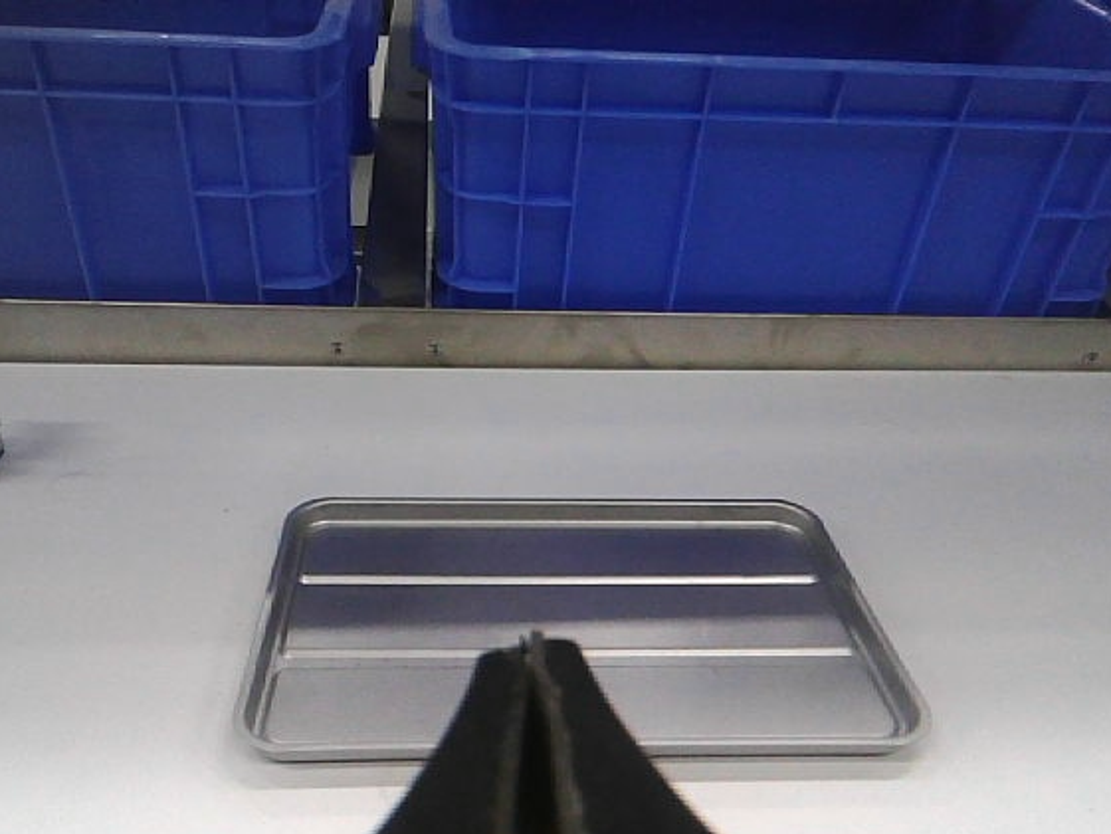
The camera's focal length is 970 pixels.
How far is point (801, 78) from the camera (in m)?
0.50
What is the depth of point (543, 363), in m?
0.59
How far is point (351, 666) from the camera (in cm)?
35.7
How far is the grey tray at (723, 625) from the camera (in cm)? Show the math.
Real size ≈ 23.7 cm
Edge pixels: (258, 629), (880, 629)
Apparent size = 880 − 258 = 622 px
Depth = focal length × real size / apparent size = 970 × 23.7 / 622 = 37.0 cm
